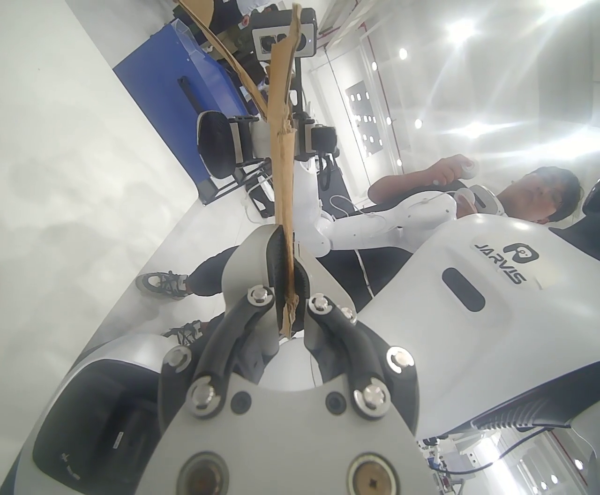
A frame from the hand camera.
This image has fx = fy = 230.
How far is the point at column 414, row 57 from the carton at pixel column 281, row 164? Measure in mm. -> 6758
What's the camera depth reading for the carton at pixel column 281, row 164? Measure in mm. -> 112
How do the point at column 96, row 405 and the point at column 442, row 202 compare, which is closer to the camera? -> point at column 442, row 202
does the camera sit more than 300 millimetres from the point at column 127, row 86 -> Yes.
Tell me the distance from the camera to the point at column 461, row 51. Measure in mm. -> 3806
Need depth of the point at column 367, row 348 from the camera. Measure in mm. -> 73
